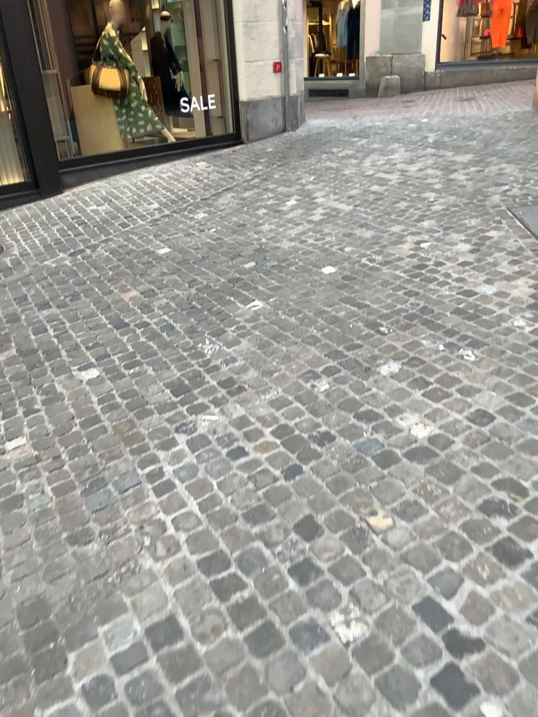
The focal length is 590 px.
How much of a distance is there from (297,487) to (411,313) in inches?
54.9

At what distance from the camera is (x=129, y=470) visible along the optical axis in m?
2.29

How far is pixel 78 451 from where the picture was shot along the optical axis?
8.05ft

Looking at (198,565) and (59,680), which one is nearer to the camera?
(59,680)

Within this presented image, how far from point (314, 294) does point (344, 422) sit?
1308 mm

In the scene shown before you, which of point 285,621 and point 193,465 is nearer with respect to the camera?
point 285,621

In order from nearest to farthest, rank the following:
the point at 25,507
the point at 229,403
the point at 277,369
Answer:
the point at 25,507, the point at 229,403, the point at 277,369

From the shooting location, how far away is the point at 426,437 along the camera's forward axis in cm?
220

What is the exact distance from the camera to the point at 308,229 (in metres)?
4.55

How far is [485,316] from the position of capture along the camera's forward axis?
2.96 metres

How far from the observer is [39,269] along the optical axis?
14.9ft

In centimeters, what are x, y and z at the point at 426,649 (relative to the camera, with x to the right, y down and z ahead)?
(39, 75, 148)

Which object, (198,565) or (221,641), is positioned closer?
(221,641)

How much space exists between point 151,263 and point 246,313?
4.28 feet

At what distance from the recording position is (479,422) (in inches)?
87.4

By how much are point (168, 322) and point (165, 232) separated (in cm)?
177

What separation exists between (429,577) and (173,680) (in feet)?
2.40

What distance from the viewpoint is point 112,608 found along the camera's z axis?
68.1 inches

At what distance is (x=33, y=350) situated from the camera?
334 centimetres

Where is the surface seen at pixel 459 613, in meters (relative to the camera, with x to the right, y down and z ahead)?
(0.50, 0.68, 1.55)

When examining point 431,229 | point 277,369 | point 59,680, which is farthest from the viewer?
point 431,229

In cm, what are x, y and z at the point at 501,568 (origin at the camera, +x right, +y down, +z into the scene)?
(65, 60, 164)

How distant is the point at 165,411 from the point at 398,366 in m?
1.05
